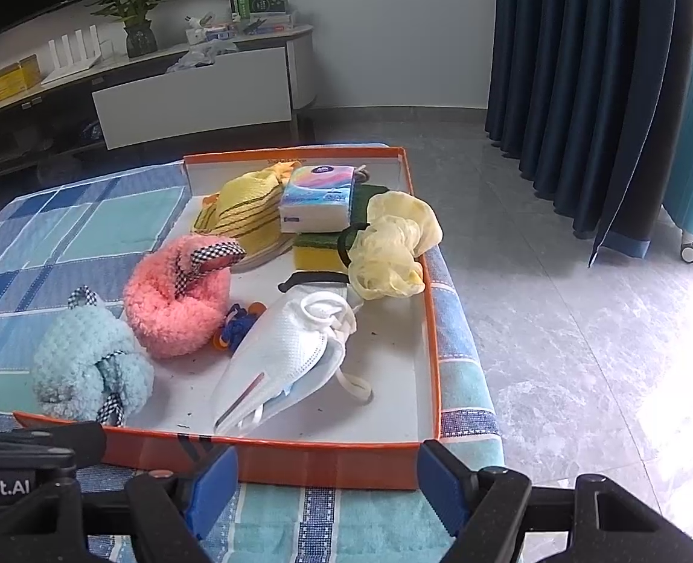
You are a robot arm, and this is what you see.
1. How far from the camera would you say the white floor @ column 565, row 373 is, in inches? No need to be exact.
Roughly 30 inches.
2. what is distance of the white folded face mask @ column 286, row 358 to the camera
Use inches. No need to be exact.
9 inches.
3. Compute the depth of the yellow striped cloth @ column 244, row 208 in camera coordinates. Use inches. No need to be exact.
About 13 inches from the camera.
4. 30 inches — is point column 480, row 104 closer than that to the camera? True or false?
False
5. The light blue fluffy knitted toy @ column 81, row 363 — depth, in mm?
Estimated at 213 millimeters.
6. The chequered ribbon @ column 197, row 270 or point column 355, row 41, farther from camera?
It's point column 355, row 41.
